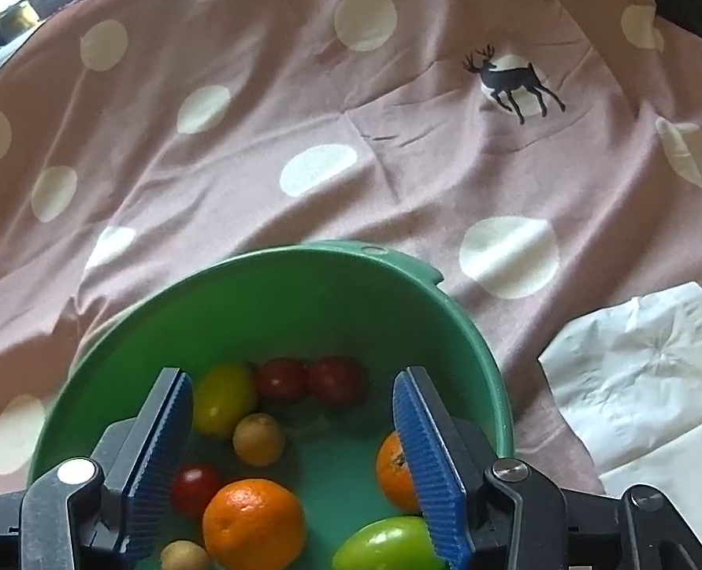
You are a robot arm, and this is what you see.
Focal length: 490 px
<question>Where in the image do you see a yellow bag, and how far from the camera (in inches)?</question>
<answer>There isn't a yellow bag in this view.</answer>
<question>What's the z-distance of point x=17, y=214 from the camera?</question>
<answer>about 18.7 inches</answer>
